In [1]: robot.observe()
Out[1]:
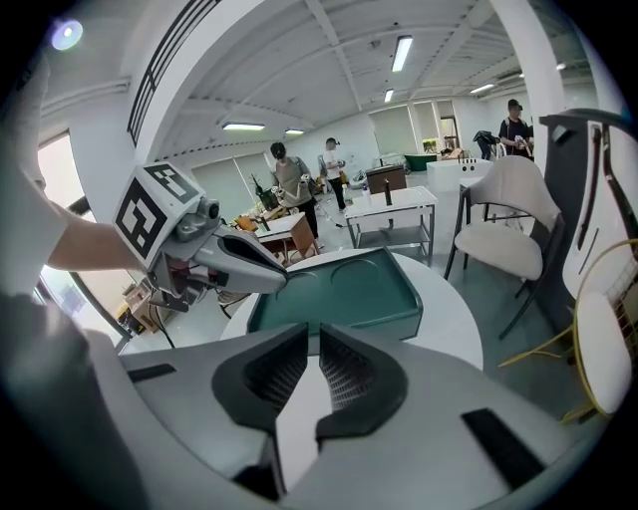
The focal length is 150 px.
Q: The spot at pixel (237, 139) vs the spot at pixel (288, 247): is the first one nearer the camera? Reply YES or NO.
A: NO
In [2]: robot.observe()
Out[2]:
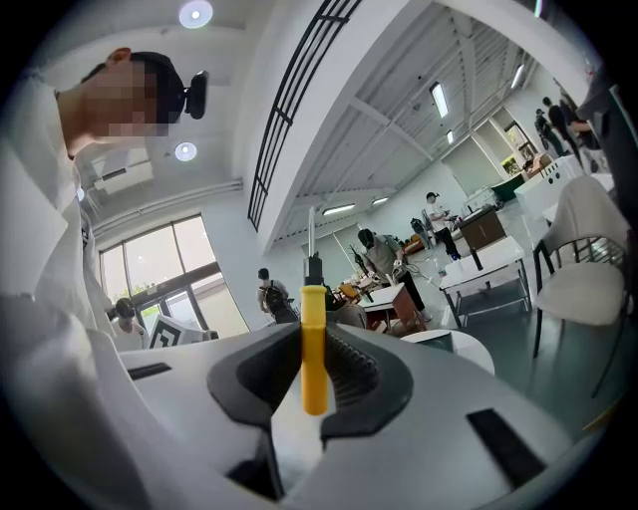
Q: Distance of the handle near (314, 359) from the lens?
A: 0.09 m
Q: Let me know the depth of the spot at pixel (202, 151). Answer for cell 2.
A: 2.73 m
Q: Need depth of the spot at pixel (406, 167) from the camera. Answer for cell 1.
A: 4.51 m
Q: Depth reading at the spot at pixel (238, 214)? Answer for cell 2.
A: 4.14 m
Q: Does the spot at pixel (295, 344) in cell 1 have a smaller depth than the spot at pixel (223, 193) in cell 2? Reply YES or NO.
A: YES
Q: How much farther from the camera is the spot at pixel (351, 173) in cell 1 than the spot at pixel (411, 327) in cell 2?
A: 3.84 m
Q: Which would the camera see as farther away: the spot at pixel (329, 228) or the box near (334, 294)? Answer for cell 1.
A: the spot at pixel (329, 228)
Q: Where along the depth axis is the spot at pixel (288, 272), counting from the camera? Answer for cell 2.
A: 4.37 m
